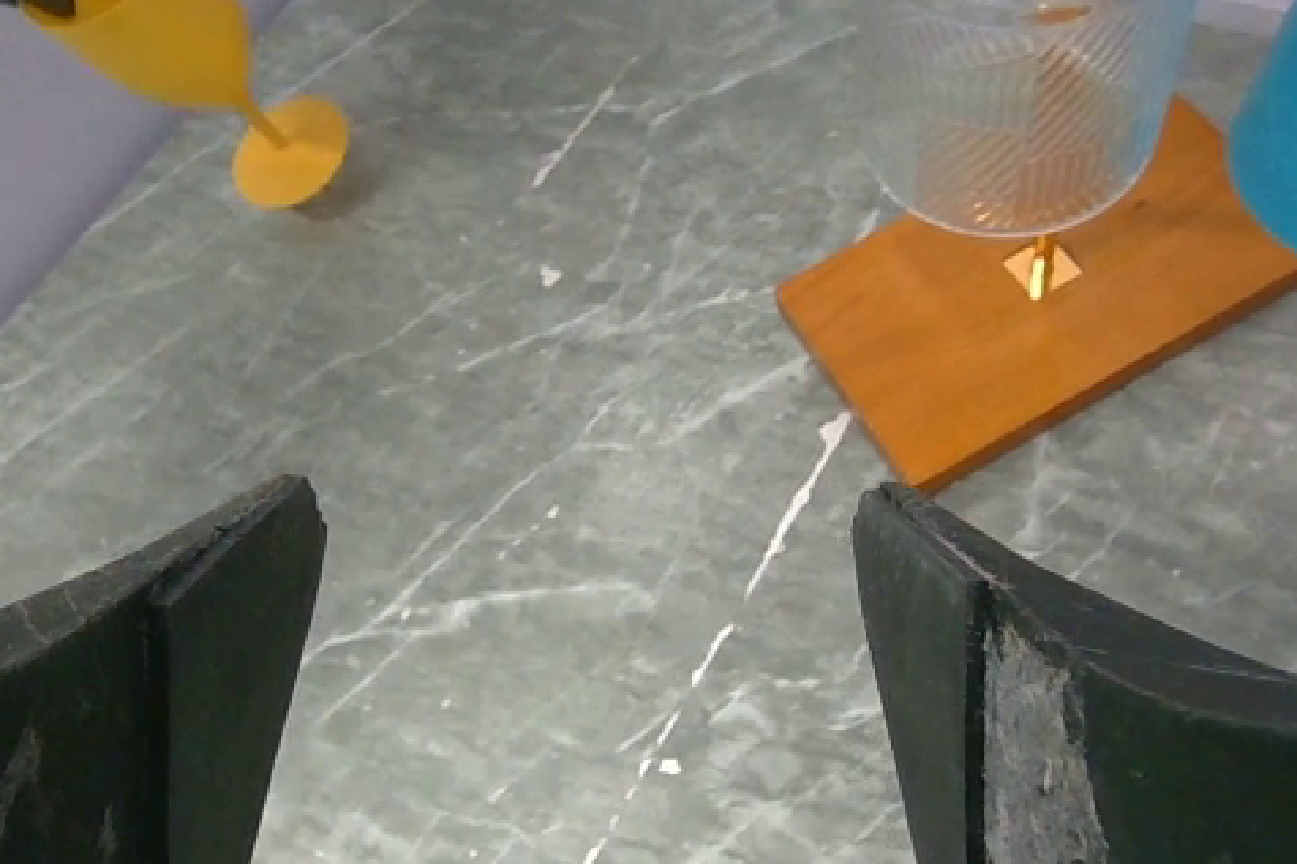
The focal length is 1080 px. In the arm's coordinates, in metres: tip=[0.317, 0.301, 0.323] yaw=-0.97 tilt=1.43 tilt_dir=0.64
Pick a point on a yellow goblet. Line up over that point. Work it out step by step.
Yellow goblet: pixel (156, 23)
Going straight down, the gripper lands at: (846, 825)
Gap right in the image ~ -0.265 m
Gap up in the image ~ 0.328 m
Image right, in the arm's axes = (cos(yaw), sin(yaw)) = (cos(-0.97), sin(-0.97)) = (0.565, -0.825)
Image up, in the arm's axes = (-sin(yaw), cos(yaw)) = (0.825, 0.565)
Move = gap right * image right + gap up * image up = -0.265 * (0.565, -0.825) + 0.328 * (0.825, 0.565) = (0.121, 0.404) m
Goal = tip + move = (0.317, 0.301) + (0.121, 0.404) = (0.438, 0.705) m
Length of the move = sqrt(0.121**2 + 0.404**2) = 0.422 m
Lined up before moving (within 0.02 m)? 0.422 >= 0.02, so no
